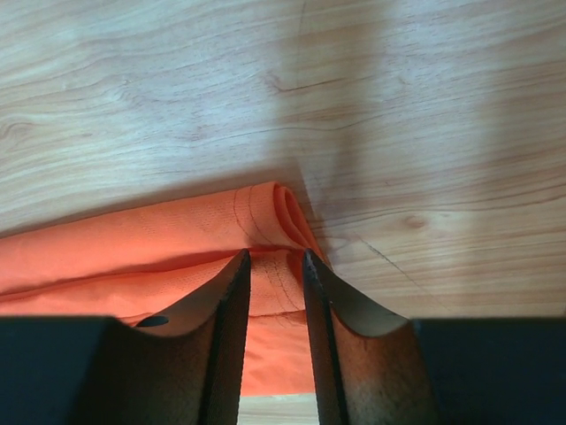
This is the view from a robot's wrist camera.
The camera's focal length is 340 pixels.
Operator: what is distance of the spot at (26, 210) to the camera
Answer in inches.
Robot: It's roughly 7.0 inches from the lens.
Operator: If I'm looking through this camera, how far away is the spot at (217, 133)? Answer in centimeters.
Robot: About 13.1 centimeters.
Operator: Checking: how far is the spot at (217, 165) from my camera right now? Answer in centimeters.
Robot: Roughly 14.1 centimeters.
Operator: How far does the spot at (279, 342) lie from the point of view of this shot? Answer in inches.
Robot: It's roughly 8.9 inches from the lens.
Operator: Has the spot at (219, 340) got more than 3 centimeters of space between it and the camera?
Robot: yes
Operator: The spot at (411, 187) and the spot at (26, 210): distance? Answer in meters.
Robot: 0.191 meters
